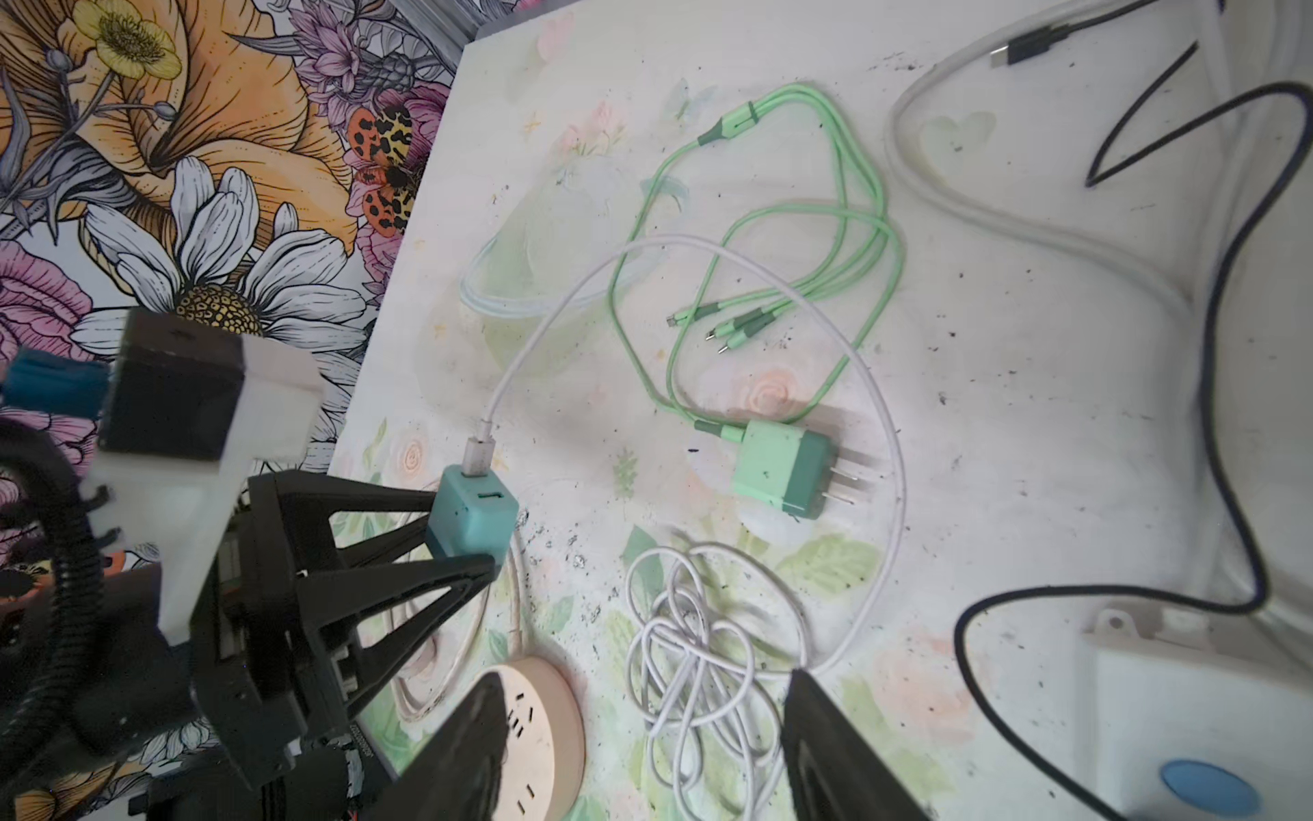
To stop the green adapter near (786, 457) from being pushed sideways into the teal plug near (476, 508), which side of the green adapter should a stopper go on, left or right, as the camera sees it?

Left.

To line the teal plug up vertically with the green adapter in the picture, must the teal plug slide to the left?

No.

